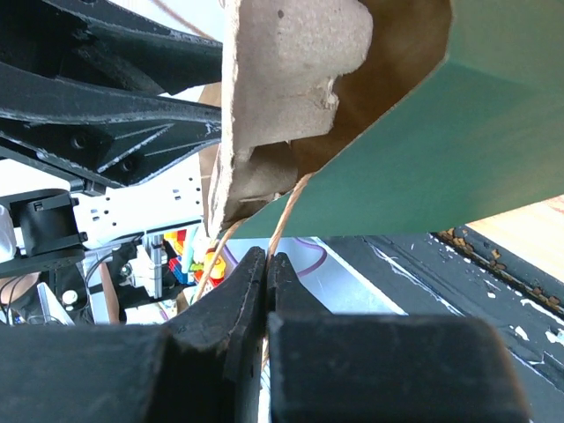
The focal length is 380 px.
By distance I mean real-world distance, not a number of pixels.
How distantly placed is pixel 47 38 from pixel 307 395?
0.657 feet

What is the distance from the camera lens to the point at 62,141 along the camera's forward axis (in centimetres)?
16.9

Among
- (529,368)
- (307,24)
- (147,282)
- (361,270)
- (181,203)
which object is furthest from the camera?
(147,282)

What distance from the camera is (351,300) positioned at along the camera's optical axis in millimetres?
587

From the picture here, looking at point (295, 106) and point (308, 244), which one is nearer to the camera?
point (295, 106)

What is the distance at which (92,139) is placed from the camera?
7.18 inches

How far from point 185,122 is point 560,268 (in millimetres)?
356

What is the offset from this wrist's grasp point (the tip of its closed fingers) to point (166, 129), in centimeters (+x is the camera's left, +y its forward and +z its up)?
(4.9, 2.8, 5.5)

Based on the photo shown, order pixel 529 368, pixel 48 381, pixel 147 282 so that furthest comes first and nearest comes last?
1. pixel 147 282
2. pixel 529 368
3. pixel 48 381

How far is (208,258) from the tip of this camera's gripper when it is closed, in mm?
855

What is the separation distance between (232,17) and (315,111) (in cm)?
5.9

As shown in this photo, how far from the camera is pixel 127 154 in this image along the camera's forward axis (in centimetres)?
18.5

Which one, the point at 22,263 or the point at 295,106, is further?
the point at 22,263

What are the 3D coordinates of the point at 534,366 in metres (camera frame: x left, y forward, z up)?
(-0.254, 0.376, -0.155)

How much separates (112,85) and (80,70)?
0.017 metres

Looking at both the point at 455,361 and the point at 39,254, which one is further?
the point at 39,254

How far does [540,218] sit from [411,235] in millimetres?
148

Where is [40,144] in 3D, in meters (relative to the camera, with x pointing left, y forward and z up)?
(0.103, 0.160, 0.029)

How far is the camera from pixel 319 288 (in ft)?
2.128

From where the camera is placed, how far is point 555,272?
0.346 m

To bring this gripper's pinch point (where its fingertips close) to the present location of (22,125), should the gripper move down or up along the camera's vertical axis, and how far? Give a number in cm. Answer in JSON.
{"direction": "up", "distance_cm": 5.2}

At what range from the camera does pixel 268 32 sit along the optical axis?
0.105 meters

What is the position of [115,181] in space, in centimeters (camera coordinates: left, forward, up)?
(8.7, 19.6, 1.6)

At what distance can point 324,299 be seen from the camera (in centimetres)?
64.1

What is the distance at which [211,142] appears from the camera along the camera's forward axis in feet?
0.625

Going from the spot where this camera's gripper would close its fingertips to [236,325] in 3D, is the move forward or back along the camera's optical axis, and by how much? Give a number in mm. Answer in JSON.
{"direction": "back", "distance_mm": 74}
